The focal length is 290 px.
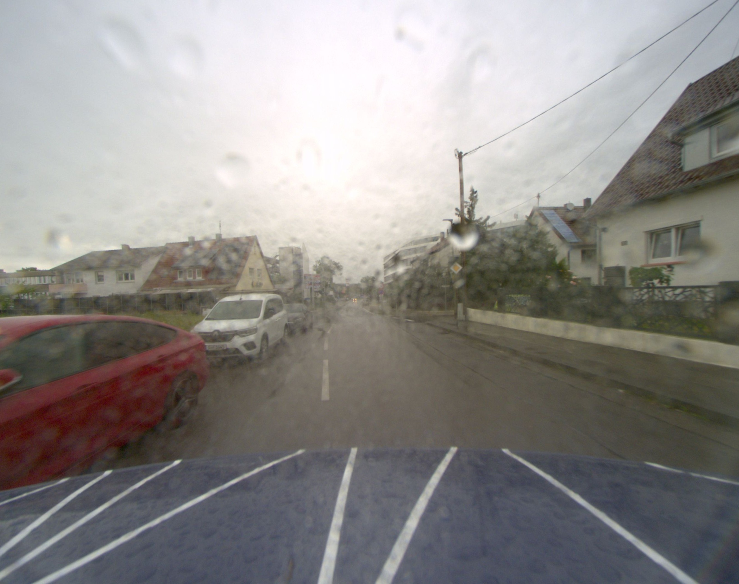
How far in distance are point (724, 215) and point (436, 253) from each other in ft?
84.4

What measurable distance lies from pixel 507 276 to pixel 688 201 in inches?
692

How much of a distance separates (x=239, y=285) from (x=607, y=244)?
97.2ft

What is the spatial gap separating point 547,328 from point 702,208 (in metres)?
5.47

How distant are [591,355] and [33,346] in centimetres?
1021

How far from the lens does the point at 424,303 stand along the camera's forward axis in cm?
2848

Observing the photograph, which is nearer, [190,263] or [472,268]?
[472,268]

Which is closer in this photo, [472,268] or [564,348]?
[564,348]

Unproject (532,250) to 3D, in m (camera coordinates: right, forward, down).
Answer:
(14.50, 27.20, -3.66)

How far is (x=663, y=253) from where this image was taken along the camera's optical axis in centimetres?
1085

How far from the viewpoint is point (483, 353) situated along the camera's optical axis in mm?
9032

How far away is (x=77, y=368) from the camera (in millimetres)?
2457

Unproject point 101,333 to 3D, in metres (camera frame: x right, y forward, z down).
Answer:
(-2.80, 2.91, 0.43)

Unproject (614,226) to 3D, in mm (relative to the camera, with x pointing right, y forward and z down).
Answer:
(9677, 12286, -2584)

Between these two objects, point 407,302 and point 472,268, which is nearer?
point 472,268

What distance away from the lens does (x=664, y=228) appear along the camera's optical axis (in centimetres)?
1040

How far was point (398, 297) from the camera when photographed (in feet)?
125

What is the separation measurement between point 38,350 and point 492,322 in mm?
14535

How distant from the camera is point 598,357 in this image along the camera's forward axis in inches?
298

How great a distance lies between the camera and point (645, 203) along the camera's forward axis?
10552 millimetres

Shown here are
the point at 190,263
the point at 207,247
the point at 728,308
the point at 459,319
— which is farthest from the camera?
the point at 207,247

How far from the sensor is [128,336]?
3177 mm

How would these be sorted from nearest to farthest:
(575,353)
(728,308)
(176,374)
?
(176,374) < (728,308) < (575,353)
